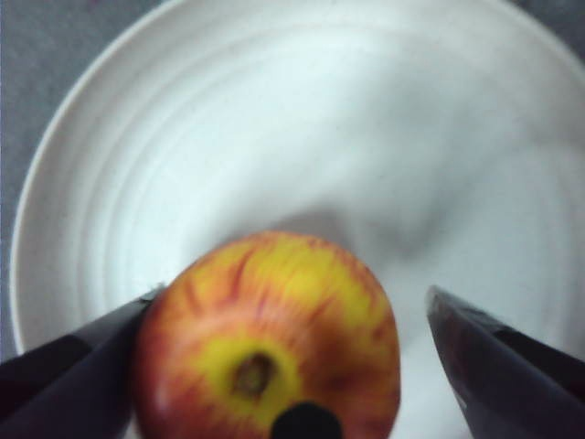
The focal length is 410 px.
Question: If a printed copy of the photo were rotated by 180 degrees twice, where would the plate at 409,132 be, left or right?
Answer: Right.

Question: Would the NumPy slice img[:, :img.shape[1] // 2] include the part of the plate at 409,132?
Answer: No.

